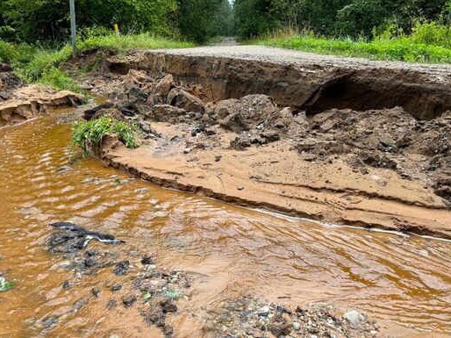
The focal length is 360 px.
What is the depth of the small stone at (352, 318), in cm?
229.7
